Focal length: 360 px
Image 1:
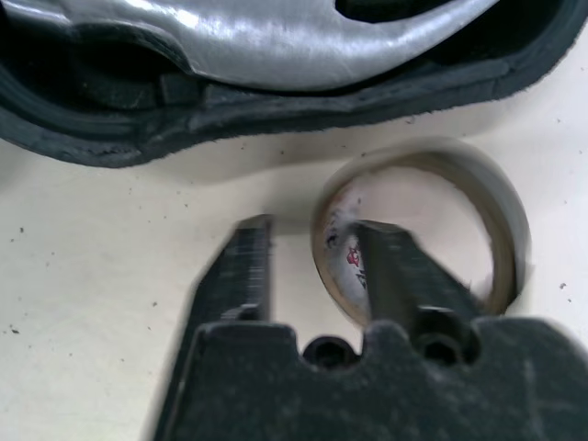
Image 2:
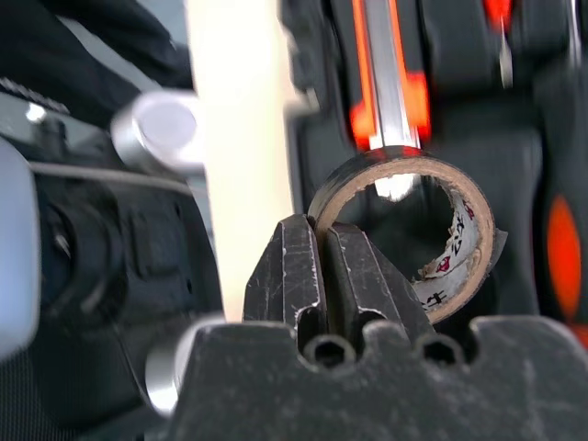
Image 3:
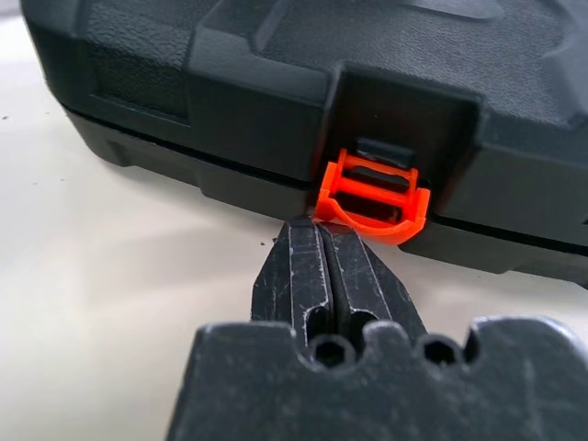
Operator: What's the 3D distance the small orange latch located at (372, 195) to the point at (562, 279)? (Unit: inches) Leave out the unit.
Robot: 3.6
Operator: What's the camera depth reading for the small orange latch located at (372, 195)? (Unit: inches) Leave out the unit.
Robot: 3.9
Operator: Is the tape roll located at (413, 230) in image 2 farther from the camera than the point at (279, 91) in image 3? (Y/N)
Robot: Y
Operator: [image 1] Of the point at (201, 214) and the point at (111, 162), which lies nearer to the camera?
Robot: point at (111, 162)
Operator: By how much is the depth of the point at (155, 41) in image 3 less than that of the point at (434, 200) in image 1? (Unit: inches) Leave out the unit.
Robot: 1.1
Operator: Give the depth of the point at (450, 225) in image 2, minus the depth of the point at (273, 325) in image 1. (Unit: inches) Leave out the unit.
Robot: 2.2
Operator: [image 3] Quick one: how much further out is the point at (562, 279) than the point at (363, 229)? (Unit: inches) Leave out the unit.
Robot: 1.6
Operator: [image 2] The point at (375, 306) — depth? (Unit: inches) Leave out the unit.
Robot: 2.5
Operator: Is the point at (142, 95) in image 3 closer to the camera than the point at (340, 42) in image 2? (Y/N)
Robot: Y
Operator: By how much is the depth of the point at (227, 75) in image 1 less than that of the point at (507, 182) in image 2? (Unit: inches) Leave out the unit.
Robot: 1.6
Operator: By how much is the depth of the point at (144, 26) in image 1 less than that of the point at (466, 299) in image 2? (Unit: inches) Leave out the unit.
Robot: 0.9
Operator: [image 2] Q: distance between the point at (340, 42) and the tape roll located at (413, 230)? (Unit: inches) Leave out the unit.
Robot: 2.7
